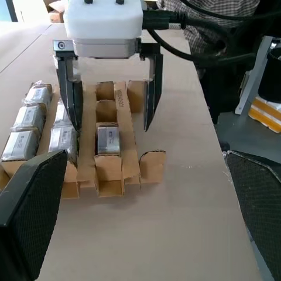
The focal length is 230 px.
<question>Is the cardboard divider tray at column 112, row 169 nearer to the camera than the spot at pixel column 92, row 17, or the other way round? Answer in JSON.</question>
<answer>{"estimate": "spot at pixel column 92, row 17"}</answer>
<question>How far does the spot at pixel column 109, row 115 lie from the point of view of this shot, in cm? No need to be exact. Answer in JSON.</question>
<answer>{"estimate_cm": 29}</answer>
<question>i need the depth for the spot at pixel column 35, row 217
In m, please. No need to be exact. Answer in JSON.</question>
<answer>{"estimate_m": 0.07}</answer>
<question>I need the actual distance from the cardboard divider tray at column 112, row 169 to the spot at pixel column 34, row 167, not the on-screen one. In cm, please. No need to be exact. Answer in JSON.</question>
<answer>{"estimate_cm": 15}</answer>
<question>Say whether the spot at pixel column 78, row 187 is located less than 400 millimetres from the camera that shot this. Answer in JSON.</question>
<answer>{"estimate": true}</answer>
